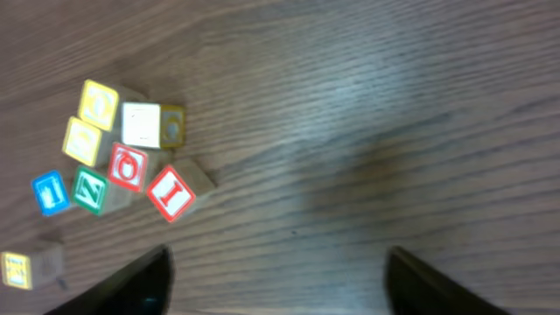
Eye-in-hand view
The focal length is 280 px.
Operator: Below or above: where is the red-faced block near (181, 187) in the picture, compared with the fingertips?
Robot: Above
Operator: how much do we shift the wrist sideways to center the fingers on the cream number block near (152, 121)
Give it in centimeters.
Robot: Left: 8.5 cm
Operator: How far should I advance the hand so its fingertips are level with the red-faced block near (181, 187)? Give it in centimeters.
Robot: 9.2 cm
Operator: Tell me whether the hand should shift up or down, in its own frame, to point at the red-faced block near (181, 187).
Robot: Down
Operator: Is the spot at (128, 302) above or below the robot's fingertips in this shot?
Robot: Below
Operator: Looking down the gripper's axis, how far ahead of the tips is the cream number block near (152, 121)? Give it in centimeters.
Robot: 11.1 cm
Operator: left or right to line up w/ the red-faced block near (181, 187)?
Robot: Left
